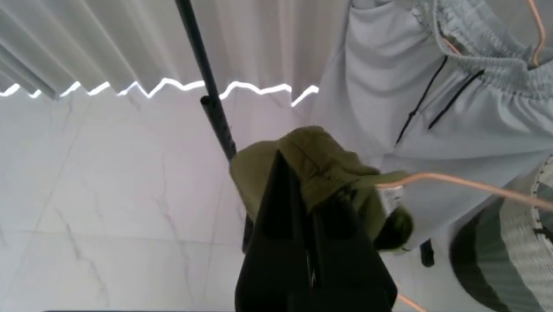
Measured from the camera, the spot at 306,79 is 1.43 metres away.
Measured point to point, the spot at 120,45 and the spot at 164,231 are 0.87 metres apart.
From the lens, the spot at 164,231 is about 1.22 metres away.
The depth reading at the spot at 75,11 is 1.12 metres.
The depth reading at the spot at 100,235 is 1.22 metres.
